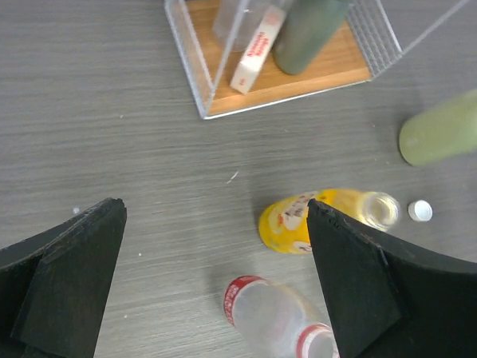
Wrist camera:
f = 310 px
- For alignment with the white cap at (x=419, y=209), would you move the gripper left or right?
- Hmm, right.
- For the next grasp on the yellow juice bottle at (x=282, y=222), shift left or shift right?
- For the yellow juice bottle at (x=282, y=222), it's right.
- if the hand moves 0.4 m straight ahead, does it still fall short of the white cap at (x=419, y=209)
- no
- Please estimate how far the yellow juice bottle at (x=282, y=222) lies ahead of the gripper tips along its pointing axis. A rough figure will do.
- Close to 9 cm.
